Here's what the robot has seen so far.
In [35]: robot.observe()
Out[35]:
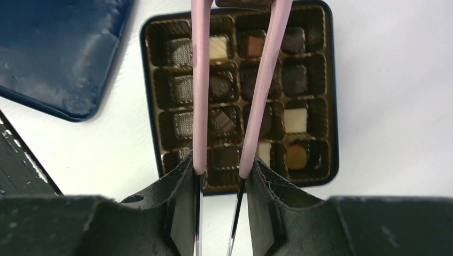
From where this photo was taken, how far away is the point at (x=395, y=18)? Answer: The point at (x=395, y=18) lies at roughly 0.27 metres from the camera.
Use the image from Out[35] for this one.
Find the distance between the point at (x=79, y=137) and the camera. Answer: The point at (x=79, y=137) lies at roughly 0.29 metres from the camera.
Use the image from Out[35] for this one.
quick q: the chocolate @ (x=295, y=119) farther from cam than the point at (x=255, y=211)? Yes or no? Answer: Yes.
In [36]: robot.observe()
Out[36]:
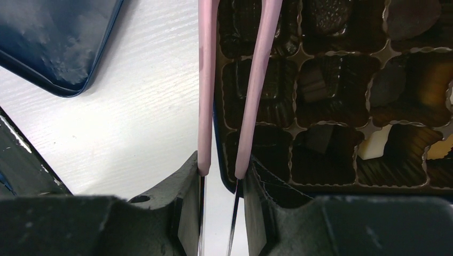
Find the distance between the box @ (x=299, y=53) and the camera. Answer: Along the camera's viewing axis, the box @ (x=299, y=53) is 0.12 metres out.
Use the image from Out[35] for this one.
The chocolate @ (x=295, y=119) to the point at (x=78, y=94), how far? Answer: The actual distance between the chocolate @ (x=295, y=119) and the point at (x=78, y=94) is close to 0.26 metres.
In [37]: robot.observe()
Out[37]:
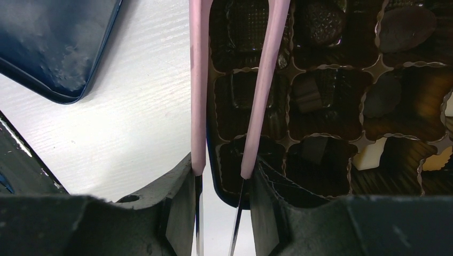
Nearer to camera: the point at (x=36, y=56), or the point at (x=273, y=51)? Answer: Out of the point at (x=36, y=56) and the point at (x=273, y=51), closest to the camera is the point at (x=273, y=51).
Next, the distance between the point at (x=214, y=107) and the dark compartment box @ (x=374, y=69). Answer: The direct distance between the point at (x=214, y=107) and the dark compartment box @ (x=374, y=69) works out to 0.09 metres.
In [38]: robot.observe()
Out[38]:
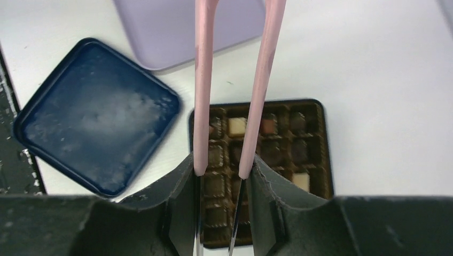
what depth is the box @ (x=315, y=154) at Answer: Along the camera's viewing axis, the box @ (x=315, y=154) is 0.32 metres out.
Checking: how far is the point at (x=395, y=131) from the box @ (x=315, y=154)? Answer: The direct distance between the point at (x=395, y=131) and the box @ (x=315, y=154) works out to 0.16 metres.
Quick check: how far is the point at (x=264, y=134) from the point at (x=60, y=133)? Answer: The point at (x=264, y=134) and the point at (x=60, y=133) are 0.30 metres apart.
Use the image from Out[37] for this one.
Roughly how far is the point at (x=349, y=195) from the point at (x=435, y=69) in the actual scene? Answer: From the point at (x=349, y=195) to the point at (x=435, y=69) it is 0.09 metres.
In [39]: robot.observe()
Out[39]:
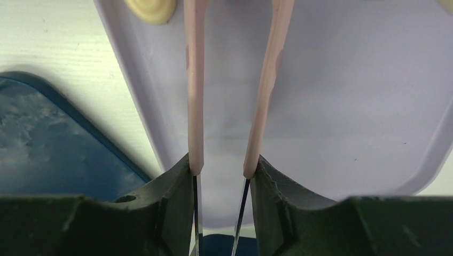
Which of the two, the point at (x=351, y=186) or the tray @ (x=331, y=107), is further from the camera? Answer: Comparing how far the point at (x=351, y=186) and the tray @ (x=331, y=107) are from the camera, the farther is the point at (x=351, y=186).
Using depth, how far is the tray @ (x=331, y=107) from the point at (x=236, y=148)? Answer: Straight-line distance, the tray @ (x=331, y=107) to the point at (x=236, y=148): 0.07 metres.
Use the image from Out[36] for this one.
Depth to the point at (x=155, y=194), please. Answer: The camera is separated from the point at (x=155, y=194) by 0.08 metres.
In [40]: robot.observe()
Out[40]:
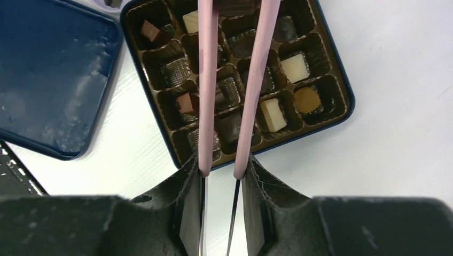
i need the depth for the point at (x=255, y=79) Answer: The picture puts the point at (x=255, y=79) at a depth of 0.10 metres.
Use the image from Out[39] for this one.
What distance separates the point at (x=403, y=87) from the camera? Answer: Relative to the camera, the point at (x=403, y=87) sits at a depth of 0.16 metres.
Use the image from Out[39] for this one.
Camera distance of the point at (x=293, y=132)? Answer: From where the picture was taken, the point at (x=293, y=132) is about 0.17 metres away.
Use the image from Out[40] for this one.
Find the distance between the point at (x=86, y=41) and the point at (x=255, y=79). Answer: The 3D distance between the point at (x=86, y=41) and the point at (x=255, y=79) comes to 0.27 metres.
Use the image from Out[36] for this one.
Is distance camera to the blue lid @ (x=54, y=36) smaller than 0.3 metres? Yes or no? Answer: Yes.
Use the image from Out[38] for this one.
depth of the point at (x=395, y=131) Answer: The camera sees the point at (x=395, y=131) at a depth of 0.37 metres.
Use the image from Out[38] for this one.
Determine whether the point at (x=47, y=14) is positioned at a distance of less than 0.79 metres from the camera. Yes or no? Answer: Yes.
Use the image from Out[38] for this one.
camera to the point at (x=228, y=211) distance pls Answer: The estimated depth of the point at (x=228, y=211) from the camera is 0.30 metres.
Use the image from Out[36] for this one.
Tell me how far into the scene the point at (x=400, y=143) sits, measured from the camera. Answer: The point at (x=400, y=143) has a depth from the camera of 0.16 metres.
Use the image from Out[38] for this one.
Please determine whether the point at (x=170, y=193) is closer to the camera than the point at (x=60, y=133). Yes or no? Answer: Yes.
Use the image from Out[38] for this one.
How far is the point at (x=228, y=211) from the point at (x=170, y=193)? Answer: Between the point at (x=228, y=211) and the point at (x=170, y=193), the distance is 0.23 metres.
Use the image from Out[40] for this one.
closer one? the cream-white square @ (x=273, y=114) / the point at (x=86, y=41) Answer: Weighing the cream-white square @ (x=273, y=114) against the point at (x=86, y=41) for camera distance, the nearer is the cream-white square @ (x=273, y=114).
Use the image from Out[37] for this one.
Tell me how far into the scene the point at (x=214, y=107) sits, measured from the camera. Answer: Measured from the camera, the point at (x=214, y=107) is 0.14 metres away.
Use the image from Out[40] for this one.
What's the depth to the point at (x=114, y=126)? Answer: From the look of it, the point at (x=114, y=126) is 0.29 metres from the camera.
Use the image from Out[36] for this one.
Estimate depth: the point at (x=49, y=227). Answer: Measured from the camera, the point at (x=49, y=227) is 0.03 metres away.
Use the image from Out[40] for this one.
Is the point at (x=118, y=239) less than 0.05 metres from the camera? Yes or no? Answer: Yes.
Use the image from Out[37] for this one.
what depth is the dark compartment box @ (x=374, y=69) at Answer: From the look of it, the dark compartment box @ (x=374, y=69) is 0.12 metres from the camera.
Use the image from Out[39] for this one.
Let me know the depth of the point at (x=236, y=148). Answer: The distance from the camera to the point at (x=236, y=148) is 0.18 metres.
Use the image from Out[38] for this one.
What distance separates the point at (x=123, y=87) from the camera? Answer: The estimated depth of the point at (x=123, y=87) from the camera is 0.35 metres.
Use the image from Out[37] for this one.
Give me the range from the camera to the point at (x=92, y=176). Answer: The estimated depth of the point at (x=92, y=176) from the camera is 0.25 metres.
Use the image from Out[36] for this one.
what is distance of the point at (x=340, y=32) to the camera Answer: The camera is separated from the point at (x=340, y=32) by 0.14 metres.
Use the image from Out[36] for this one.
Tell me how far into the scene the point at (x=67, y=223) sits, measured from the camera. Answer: The picture puts the point at (x=67, y=223) at a depth of 0.03 metres.
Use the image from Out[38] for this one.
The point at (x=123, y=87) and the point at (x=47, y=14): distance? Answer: The real-world distance between the point at (x=123, y=87) and the point at (x=47, y=14) is approximately 0.17 metres.
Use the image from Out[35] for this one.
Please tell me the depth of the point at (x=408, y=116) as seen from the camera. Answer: Seen from the camera, the point at (x=408, y=116) lies at a depth of 0.28 metres.
